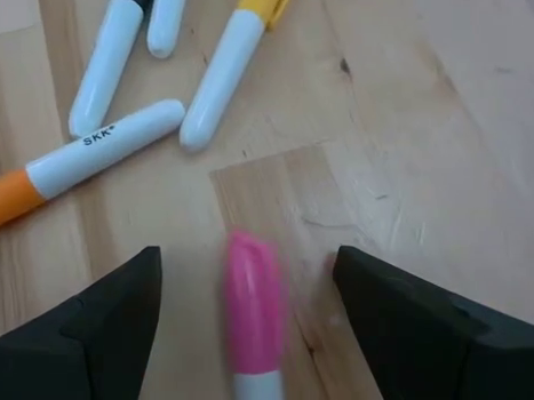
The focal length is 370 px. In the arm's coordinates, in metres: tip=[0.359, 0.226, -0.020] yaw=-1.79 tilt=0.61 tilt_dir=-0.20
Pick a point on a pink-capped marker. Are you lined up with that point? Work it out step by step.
Pink-capped marker: at (253, 297)
Spot straight below the gripper: (251, 259)
Offset right in the picture: about -0.001 m
Offset up in the picture: about -0.010 m
Picture right, in the arm's axes = (cos(yaw), sin(yaw)) = (cos(-1.79), sin(-1.79)) = (-0.217, -0.976)
Picture up, in the arm's axes = (-sin(yaw), cos(yaw)) = (0.976, -0.217)
Move = offset right * picture right + offset up * picture up = -0.001 * (-0.217, -0.976) + (-0.010) * (0.976, -0.217) = (-0.010, 0.003) m
Target = tip + move = (0.359, 0.226) + (-0.010, 0.003) = (0.349, 0.229) m
Length of the move = sqrt((-0.010)^2 + 0.003^2) = 0.010 m
Lined up (within 0.02 m)? 0.010 < 0.02, so yes
